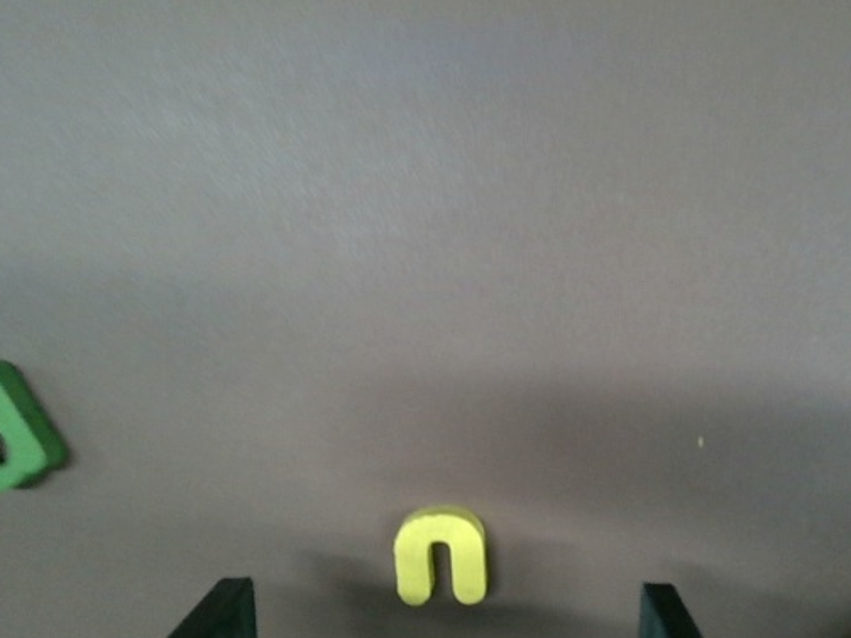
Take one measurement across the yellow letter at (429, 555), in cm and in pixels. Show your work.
Physical size ~ 2.4 cm
Opposite edges: (395, 555), (484, 555)
Apparent size = 484 - 395 = 89 px
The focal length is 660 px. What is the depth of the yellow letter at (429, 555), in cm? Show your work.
Distance = focal length * physical size / apparent size = 660 * 2.4 / 89 = 17.8 cm
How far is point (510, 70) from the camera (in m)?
0.163
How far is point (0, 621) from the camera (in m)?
0.184
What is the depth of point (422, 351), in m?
0.171
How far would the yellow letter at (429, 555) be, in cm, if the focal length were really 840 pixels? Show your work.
Distance = focal length * physical size / apparent size = 840 * 2.4 / 89 = 22.7 cm
